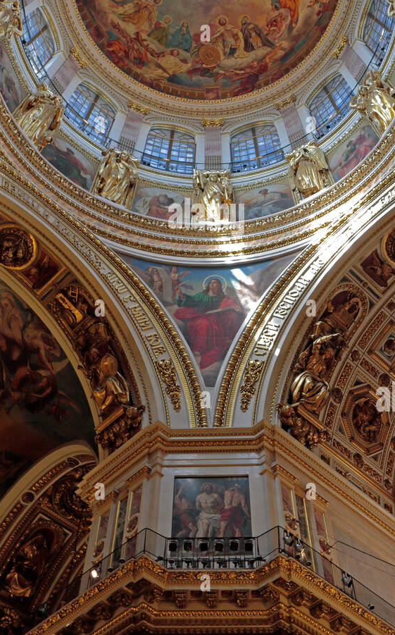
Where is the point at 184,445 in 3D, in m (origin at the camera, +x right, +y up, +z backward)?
(-0.22, -2.24, -14.70)

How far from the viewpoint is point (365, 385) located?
699 inches

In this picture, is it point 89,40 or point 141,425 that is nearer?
point 141,425

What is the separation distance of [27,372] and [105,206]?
4214mm

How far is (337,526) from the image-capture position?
14874 mm

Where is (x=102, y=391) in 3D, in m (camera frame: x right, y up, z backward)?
(-1.87, -1.44, -16.35)

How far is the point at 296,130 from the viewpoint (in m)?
21.8

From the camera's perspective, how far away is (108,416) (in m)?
16.0

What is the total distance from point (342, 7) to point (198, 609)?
16.3 m

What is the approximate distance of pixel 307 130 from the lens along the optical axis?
2136 centimetres

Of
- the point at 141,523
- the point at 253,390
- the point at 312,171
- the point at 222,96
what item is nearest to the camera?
the point at 141,523

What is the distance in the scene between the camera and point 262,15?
23.8m

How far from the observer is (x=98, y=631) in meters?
11.9

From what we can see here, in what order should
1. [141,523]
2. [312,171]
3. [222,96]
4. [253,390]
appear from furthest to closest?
[222,96] > [312,171] > [253,390] > [141,523]

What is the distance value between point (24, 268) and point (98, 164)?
4.51m

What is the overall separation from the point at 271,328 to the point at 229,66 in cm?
1044

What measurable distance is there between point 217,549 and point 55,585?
731 centimetres

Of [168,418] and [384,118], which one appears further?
[384,118]

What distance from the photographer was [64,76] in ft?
70.1

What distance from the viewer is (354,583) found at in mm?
13837

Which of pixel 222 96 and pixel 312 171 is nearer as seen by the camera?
pixel 312 171

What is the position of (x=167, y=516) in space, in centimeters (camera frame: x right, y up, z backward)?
(-48, -315, -1341)

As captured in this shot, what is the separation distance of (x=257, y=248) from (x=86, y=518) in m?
7.19
